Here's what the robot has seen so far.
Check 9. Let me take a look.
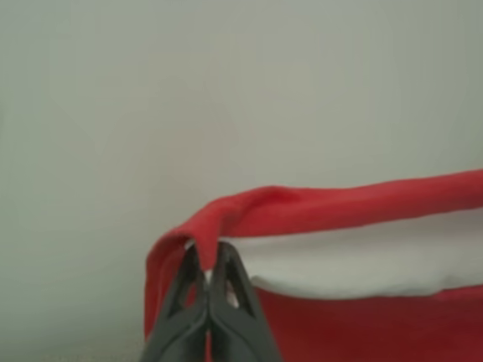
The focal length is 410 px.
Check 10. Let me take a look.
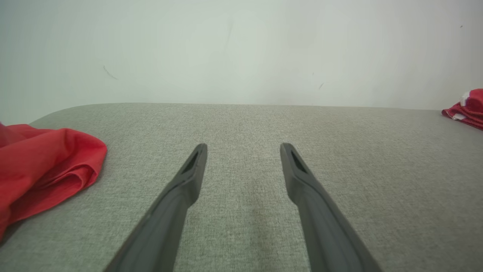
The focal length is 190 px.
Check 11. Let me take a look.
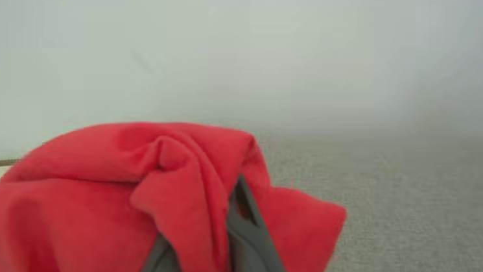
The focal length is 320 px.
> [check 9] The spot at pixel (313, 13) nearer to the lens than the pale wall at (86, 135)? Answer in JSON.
{"result": false}
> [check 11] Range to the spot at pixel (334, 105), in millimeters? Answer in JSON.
{"result_mm": 410}
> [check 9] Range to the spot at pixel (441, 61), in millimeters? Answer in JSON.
{"result_mm": 522}
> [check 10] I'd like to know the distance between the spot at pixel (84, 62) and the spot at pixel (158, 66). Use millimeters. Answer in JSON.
{"result_mm": 173}
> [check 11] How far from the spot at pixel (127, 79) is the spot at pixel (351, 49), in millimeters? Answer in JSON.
{"result_mm": 270}
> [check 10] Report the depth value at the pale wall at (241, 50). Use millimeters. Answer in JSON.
{"result_mm": 429}
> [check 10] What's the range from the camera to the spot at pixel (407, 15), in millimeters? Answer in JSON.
{"result_mm": 413}
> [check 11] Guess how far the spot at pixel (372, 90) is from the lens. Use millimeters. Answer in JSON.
{"result_mm": 396}
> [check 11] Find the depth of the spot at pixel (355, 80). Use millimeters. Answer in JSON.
{"result_mm": 389}
